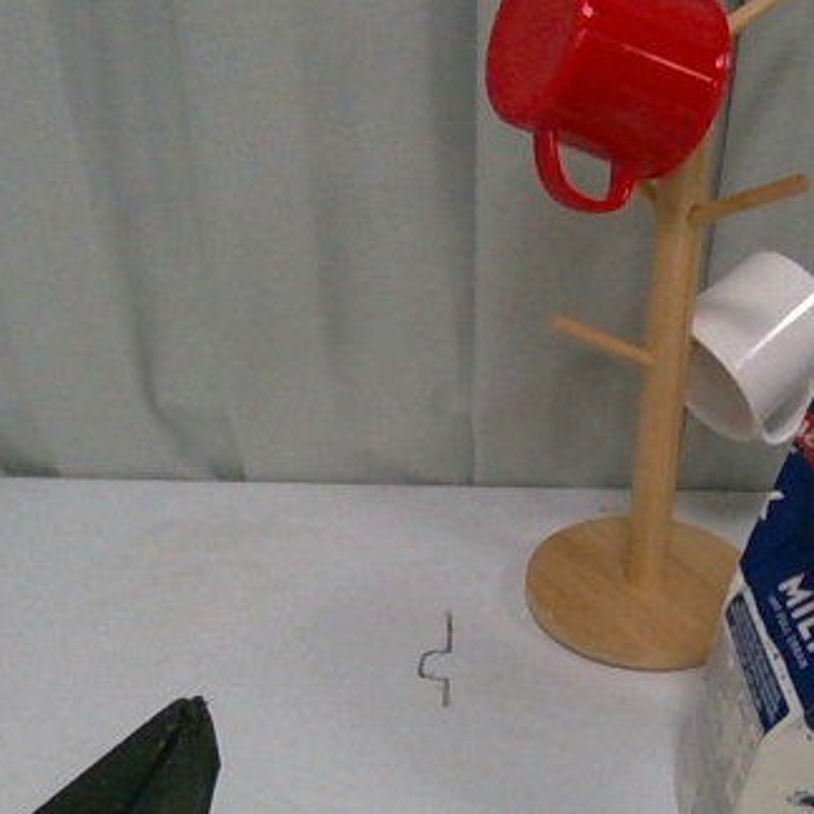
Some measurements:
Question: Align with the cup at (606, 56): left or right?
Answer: right

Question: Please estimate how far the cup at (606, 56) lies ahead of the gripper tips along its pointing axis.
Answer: 30.5 centimetres

